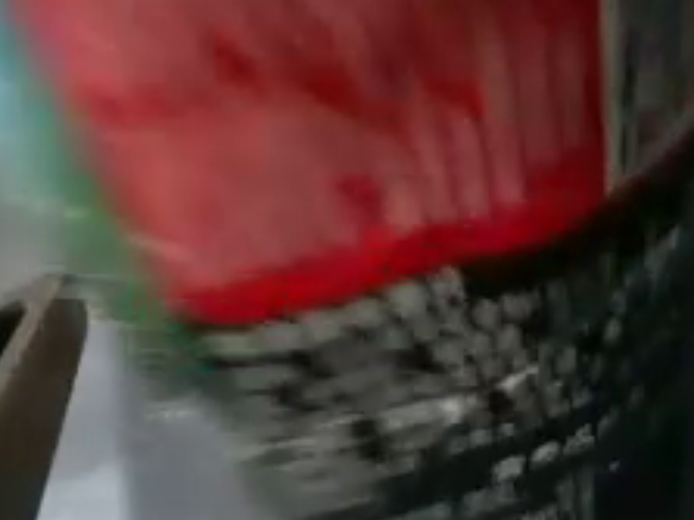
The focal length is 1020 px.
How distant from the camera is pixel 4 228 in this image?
29.1 cm

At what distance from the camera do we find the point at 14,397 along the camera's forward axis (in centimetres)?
10.3

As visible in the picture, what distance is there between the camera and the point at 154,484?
0.763ft

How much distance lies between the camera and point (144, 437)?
24.1cm
